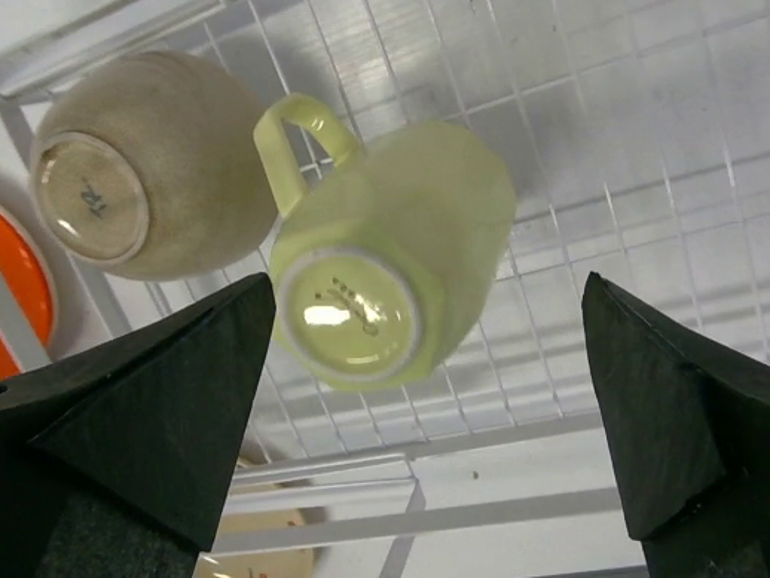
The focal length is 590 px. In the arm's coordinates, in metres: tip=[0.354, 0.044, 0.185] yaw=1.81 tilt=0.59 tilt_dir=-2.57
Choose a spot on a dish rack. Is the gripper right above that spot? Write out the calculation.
Dish rack: at (669, 39)
Spot straight below the gripper: (471, 214)
Gap right in the image ≈ 0.075 m
Gap up in the image ≈ 0.057 m
Image right, in the arm's axes = (cos(yaw), sin(yaw)) = (cos(1.81), sin(1.81)) = (-0.237, 0.972)
Image up, in the arm's axes = (-sin(yaw), cos(yaw)) = (-0.972, -0.237)
Move = gap right × image right + gap up × image up = 0.075 × (-0.237, 0.972) + 0.057 × (-0.972, -0.237) = (-0.073, 0.059) m
New position = tip + move = (0.354, 0.044) + (-0.073, 0.059) = (0.281, 0.103) m
Distance to move = √((-0.073)² + 0.059²) = 0.094 m
Lined up (within 0.02 m)? 0.094 ≥ 0.02, so no
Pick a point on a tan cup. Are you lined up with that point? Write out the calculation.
Tan cup: at (147, 177)
Spot straight below the gripper: (471, 214)
Gap right in the image ≈ -0.136 m
Gap up in the image ≈ 0.005 m
Image right, in the arm's axes = (cos(yaw), sin(yaw)) = (cos(1.81), sin(1.81)) = (-0.237, 0.972)
Image up, in the arm's axes = (-sin(yaw), cos(yaw)) = (-0.972, -0.237)
Move = gap right × image right + gap up × image up = -0.136 × (-0.237, 0.972) + 0.005 × (-0.972, -0.237) = (0.027, -0.133) m
New position = tip + move = (0.354, 0.044) + (0.027, -0.133) = (0.381, -0.089) m
Distance to move = √(0.027² + (-0.133)²) = 0.136 m
Lined up (within 0.02 m)? 0.136 ≥ 0.02, so no
